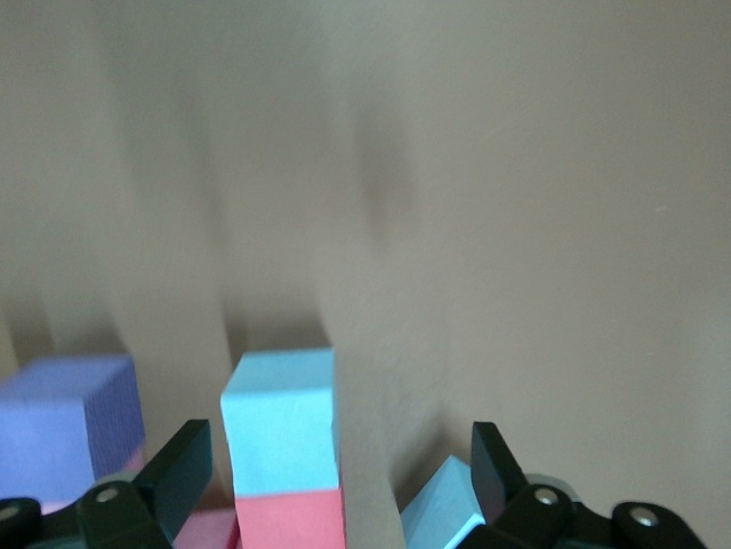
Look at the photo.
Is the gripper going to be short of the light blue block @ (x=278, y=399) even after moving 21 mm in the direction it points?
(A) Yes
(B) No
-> (A) Yes
